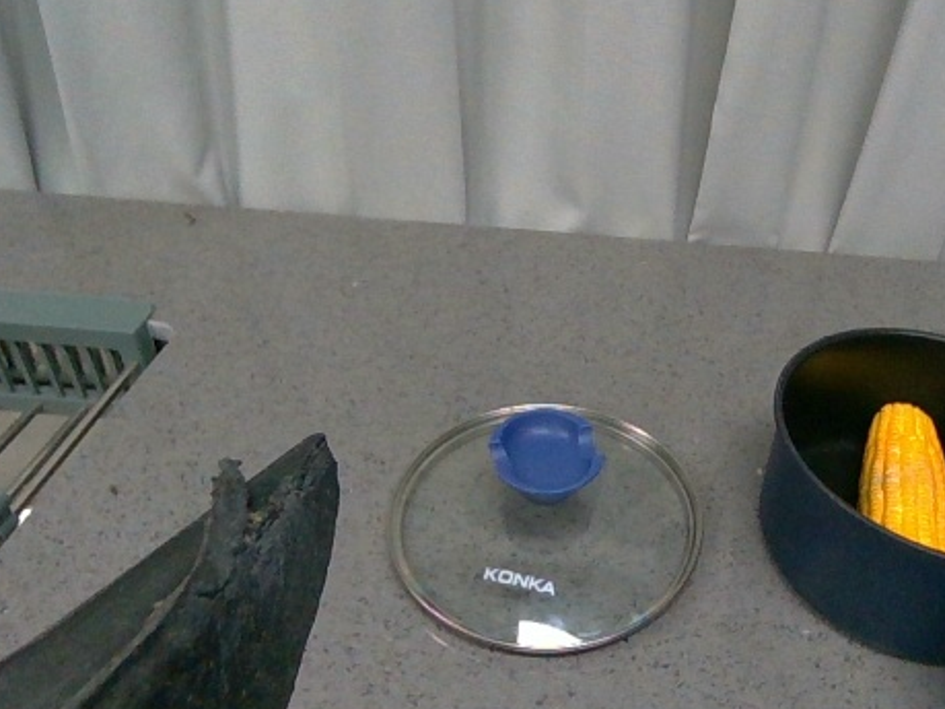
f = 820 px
Suppose you drive the end effector forward by 10 centimetres. Would you still come up short of the pot seen at x=917, y=602? True or false? Answer: True
Please report the left/right offset of the corn seen at x=902, y=479 from the gripper. Give it in cm. Use signs: + is right. Answer: +14.7
what in-plane offset gets the end effector aligned with the pot seen at x=917, y=602 in the wrist cam view
Give it in cm. Positive means right and up. Answer: (+13.3, -22.7)
